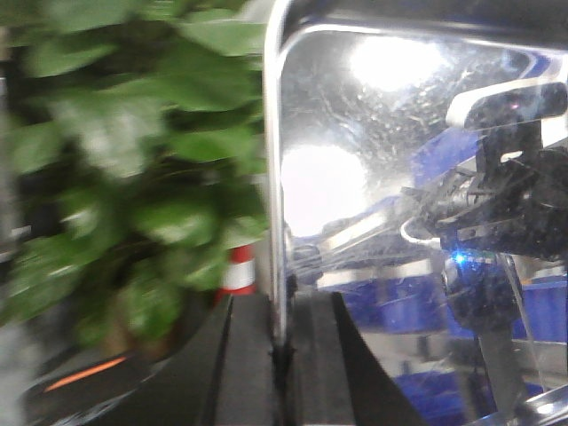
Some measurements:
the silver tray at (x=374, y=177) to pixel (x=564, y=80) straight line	9.3 centimeters
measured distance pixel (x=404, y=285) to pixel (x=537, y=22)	11.2 centimeters
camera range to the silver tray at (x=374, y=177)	15.3 centimeters
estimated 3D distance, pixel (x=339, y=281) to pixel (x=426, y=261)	3.5 centimeters
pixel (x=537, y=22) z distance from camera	16.8 centimeters
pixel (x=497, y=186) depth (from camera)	17.1 centimeters
